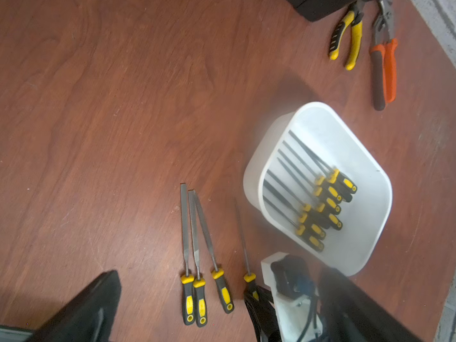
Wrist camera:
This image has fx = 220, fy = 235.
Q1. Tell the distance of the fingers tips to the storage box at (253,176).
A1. Estimated at 7.5 in.

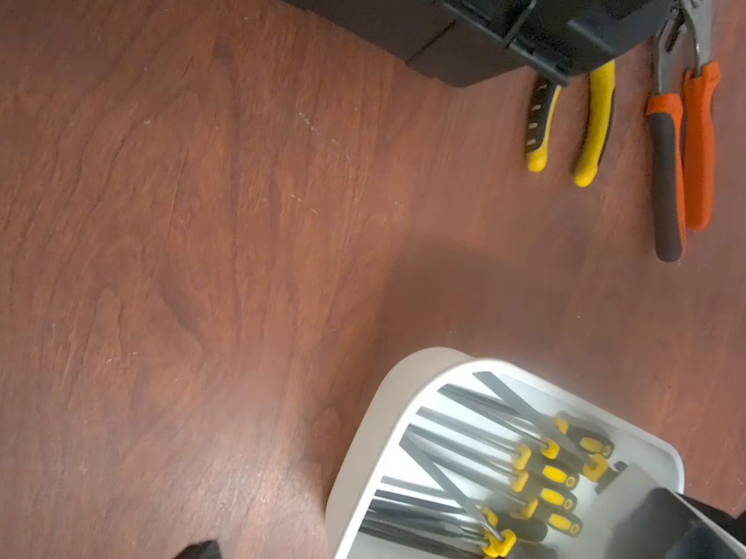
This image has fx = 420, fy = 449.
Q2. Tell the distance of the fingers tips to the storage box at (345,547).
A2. Estimated at 4.9 in.

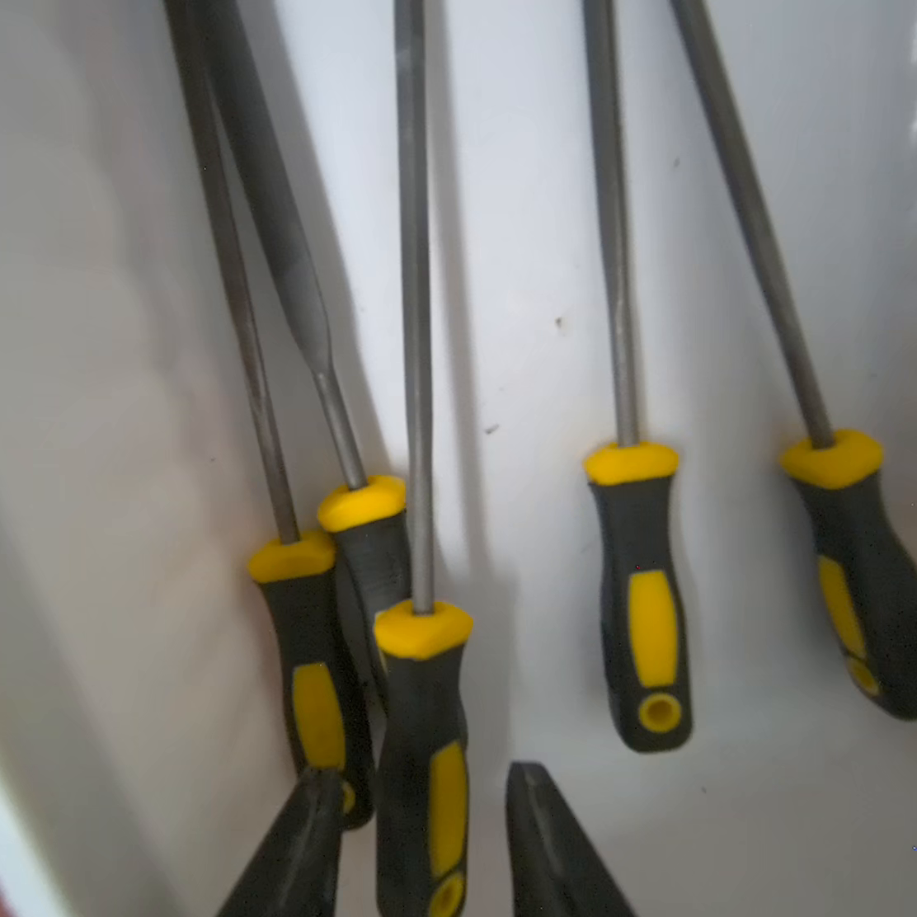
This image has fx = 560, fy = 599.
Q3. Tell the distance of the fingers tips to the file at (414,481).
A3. Estimated at 2.1 in.

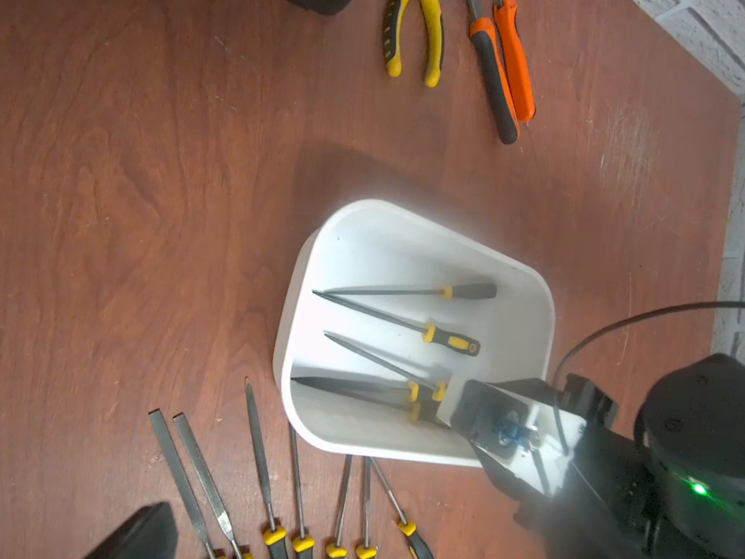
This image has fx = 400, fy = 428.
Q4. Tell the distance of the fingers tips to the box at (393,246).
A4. Estimated at 10.8 in.

